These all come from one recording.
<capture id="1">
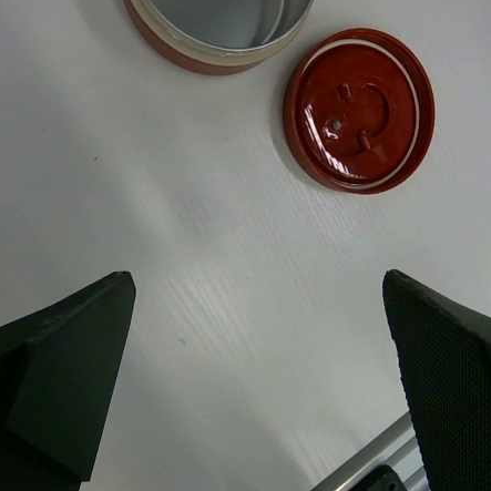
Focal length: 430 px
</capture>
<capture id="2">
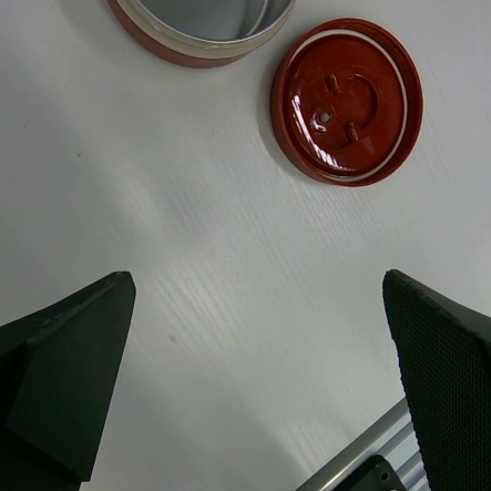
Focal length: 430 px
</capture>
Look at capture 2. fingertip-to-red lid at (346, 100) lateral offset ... right 7 centimeters
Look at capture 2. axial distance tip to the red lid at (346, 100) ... 19 centimeters
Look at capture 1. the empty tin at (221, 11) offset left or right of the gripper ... left 2 centimeters
